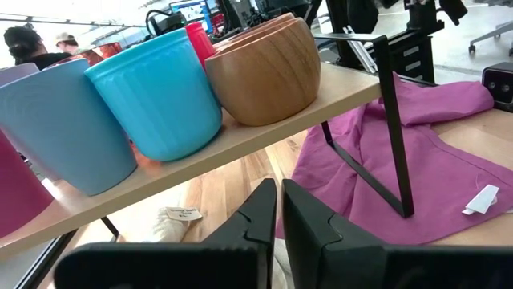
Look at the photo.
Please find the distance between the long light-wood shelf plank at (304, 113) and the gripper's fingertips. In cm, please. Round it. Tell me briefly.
Approximately 11 centimetres.
